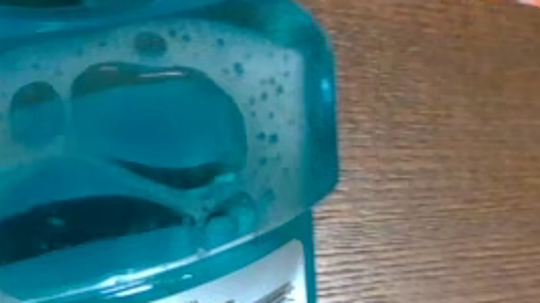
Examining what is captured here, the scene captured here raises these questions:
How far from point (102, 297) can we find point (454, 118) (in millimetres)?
107

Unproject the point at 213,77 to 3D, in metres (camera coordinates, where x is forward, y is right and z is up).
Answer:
(0.080, -0.007, 0.009)

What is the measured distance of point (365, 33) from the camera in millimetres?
142

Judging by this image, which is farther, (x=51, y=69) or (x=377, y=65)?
(x=377, y=65)

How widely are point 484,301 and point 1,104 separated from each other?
0.147 metres

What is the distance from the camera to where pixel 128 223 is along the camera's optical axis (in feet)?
0.252

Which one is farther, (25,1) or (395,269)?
(395,269)

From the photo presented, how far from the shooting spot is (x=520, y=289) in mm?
188

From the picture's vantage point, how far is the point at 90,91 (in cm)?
7.4

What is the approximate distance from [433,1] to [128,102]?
3.73 inches

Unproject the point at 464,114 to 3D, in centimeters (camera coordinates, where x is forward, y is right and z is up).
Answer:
(16.2, 4.5, 0.9)

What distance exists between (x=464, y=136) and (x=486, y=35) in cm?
2.4

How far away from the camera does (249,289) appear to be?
0.290 feet

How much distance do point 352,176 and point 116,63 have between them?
84 mm

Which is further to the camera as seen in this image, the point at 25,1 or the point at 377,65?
the point at 377,65

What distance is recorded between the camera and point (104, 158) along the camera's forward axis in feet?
0.246

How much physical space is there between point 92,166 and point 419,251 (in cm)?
10.9

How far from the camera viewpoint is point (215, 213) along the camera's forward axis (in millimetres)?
81

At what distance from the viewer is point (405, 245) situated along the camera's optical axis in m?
0.162

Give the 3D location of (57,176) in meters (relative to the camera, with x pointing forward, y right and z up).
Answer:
(0.073, -0.025, -0.003)

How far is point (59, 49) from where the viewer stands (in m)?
0.073
